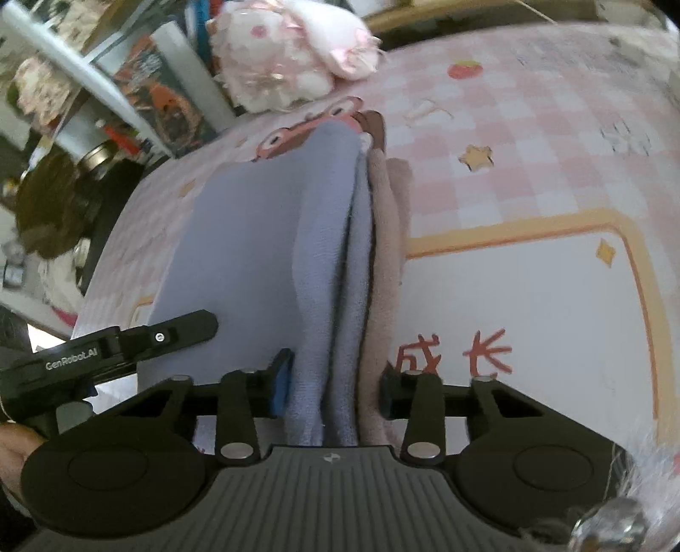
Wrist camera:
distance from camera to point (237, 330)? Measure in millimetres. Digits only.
158
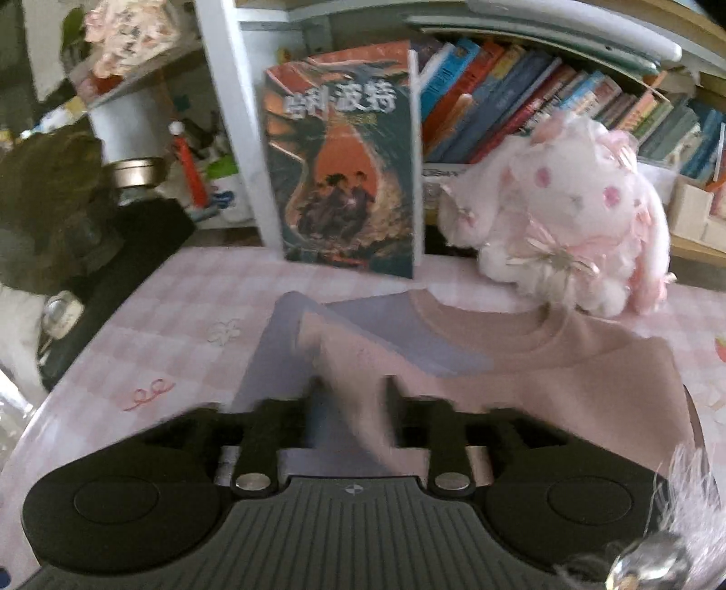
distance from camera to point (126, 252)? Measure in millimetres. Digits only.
418
